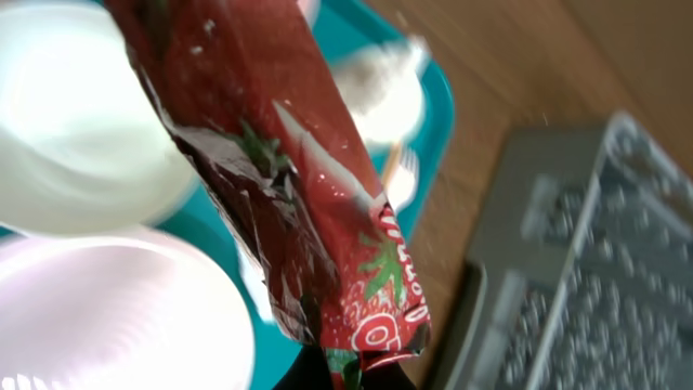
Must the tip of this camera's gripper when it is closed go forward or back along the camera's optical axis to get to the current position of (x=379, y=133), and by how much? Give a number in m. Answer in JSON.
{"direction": "forward", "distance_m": 0.119}

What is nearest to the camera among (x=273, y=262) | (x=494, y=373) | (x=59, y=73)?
(x=273, y=262)

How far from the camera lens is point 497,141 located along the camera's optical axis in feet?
1.258

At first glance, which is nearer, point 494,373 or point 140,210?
point 140,210

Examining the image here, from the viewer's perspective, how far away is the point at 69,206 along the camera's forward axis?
208 mm

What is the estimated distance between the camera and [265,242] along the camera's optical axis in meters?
0.084

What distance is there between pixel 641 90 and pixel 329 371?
65.6 centimetres

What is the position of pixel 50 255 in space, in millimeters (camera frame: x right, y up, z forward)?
(-178, -35, 208)

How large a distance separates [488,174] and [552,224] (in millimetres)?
90

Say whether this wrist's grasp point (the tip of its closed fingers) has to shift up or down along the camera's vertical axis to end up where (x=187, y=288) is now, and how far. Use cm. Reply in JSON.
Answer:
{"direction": "down", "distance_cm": 3.0}

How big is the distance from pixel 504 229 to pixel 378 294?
309 mm

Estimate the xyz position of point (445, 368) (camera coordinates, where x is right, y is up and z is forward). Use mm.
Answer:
(95, -166, 338)

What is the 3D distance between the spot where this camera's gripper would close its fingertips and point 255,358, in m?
0.211

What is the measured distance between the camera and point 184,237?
0.798 feet

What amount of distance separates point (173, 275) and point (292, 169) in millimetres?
207

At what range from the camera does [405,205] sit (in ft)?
1.040

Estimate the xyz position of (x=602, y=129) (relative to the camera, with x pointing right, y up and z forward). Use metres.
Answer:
(0.224, 0.059, 0.306)

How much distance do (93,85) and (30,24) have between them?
0.038 meters

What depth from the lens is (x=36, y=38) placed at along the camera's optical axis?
0.574 feet

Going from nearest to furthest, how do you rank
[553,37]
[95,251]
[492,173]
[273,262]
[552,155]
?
[273,262]
[95,251]
[552,155]
[492,173]
[553,37]

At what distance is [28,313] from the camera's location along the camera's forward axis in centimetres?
20.6

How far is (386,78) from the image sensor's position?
21.2 cm

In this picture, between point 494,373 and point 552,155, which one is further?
point 552,155

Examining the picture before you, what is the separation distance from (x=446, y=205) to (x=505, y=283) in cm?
9.0

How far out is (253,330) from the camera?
270 mm

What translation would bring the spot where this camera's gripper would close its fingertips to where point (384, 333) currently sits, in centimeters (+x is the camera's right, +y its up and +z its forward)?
(0.9, 0.5, -2.0)

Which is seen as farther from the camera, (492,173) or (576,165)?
(492,173)
